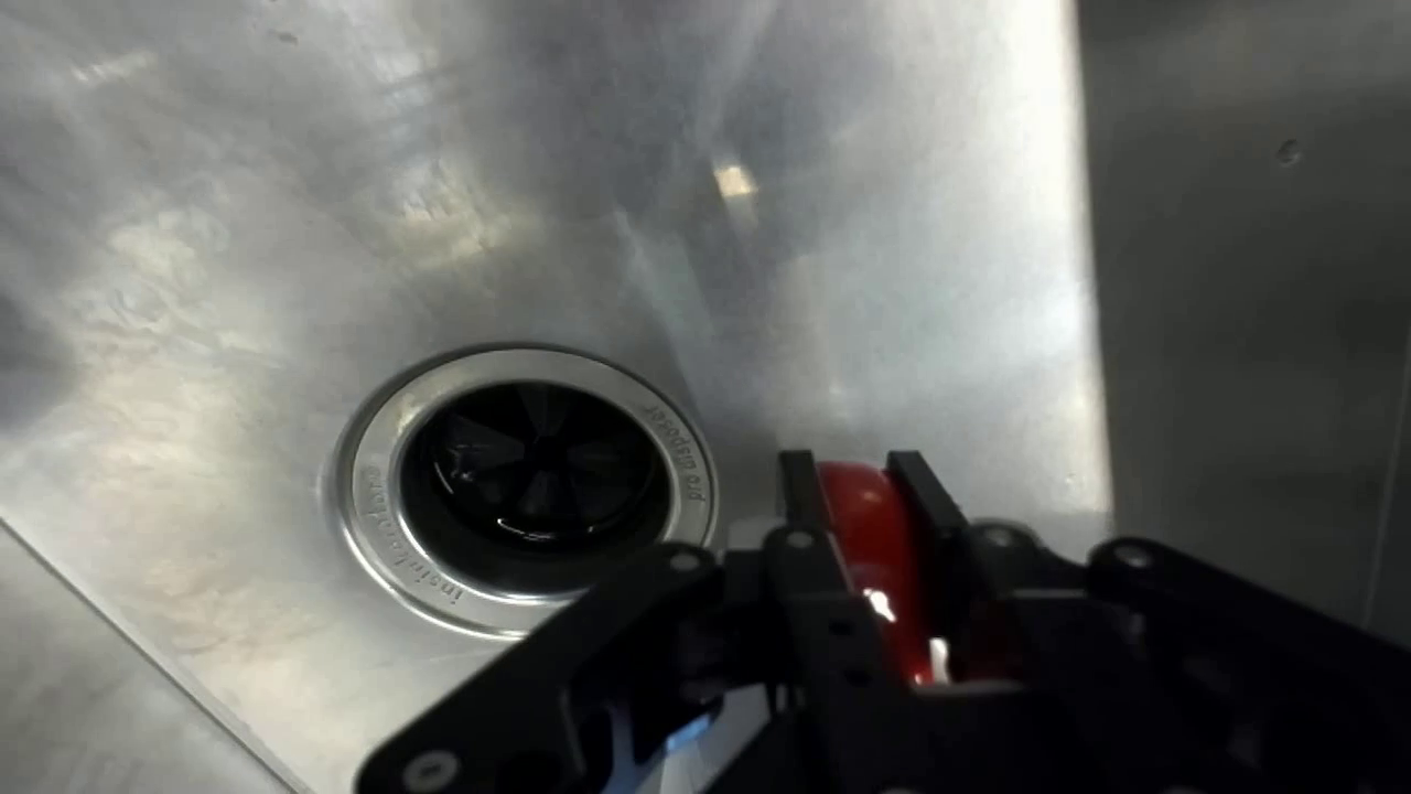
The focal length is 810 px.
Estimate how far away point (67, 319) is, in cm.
21.0
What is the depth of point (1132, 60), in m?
0.202
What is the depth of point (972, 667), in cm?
11.9
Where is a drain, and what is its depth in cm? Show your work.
Pixel: (526, 467)
Endpoints: (360, 557), (669, 404)
Size in the image = sqrt((669 - 360)^2 + (557 - 404)^2) = 345 px
Actual size: about 11.5 cm
Depth = focal length * actual size / size in the image = 810 * 11.5 / 345 = 27.0 cm
